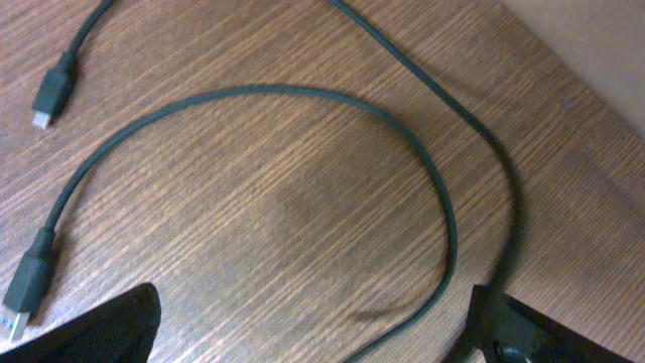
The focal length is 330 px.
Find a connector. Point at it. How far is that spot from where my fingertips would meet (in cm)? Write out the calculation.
Where the fingertips would meet: at (318, 301), depth ≈ 9.5 cm
Connector: at (56, 86), depth ≈ 16.4 cm
Forward = object depth - fingertip depth = 16.4 - 9.5 = 6.9 cm
Right of the fingertips ≈ -13.3 cm
Down from the fingertips ≈ -8.3 cm
Total distance = sqrt(forward^2 + right^2 + down^2) = sqrt(6.9^2 + (-13.3)^2 + (-8.3)^2) = 17.1 cm
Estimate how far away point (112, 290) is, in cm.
15.4
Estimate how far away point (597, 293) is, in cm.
16.6
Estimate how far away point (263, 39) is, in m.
0.178
